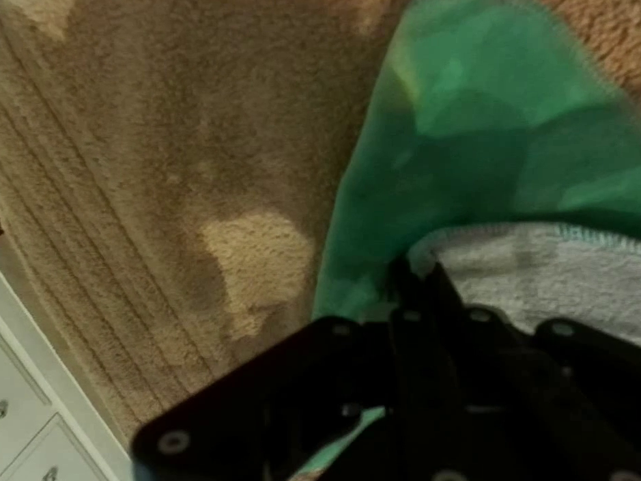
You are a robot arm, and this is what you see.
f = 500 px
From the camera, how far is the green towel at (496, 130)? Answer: 148 mm
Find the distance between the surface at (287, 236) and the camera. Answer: 190 mm
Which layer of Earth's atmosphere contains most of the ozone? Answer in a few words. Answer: The stratosphere
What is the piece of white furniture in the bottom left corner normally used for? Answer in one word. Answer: Storage
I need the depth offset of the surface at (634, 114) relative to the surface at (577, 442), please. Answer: 65 mm
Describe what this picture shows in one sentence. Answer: A black gripper is at a green cloth and a light grey cloth lying on a brown, fluffy textile, with part of a white piece of furniture with drawers in the bottom left corner.
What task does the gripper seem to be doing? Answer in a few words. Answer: Handling or folding cloths
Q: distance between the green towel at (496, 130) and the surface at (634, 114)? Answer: 37 mm
